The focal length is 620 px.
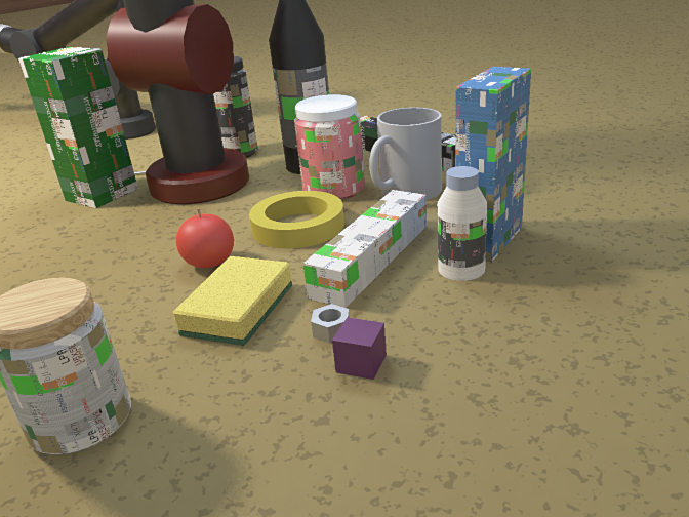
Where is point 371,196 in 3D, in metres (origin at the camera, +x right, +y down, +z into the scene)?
(0.036, -0.082, 0.820)

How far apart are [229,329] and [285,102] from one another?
16.77 inches

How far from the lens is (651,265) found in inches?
24.01

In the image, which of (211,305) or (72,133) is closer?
(211,305)

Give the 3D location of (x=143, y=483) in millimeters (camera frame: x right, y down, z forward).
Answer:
(-136, 152, 423)

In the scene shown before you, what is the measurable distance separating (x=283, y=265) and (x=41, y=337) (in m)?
0.254

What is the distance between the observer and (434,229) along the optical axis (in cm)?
72.0

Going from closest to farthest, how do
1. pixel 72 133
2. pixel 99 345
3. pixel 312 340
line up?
pixel 99 345
pixel 312 340
pixel 72 133

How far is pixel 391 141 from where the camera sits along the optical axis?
0.761m

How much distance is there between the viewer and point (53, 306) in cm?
42.3

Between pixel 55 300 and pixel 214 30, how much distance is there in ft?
1.598

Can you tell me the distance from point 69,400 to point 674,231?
0.612m

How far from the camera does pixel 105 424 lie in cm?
45.2

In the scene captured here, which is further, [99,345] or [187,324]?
[187,324]

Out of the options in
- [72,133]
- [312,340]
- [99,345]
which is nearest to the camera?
[99,345]

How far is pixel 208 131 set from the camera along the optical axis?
2.758 feet

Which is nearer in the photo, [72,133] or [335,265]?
[335,265]

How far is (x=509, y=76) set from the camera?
596mm

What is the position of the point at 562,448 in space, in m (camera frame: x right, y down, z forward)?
(0.148, 0.129, 0.415)

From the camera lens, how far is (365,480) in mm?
407

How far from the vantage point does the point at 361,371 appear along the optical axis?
0.496 meters

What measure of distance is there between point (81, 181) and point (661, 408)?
0.744 metres

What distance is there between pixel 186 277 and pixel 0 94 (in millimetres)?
1206
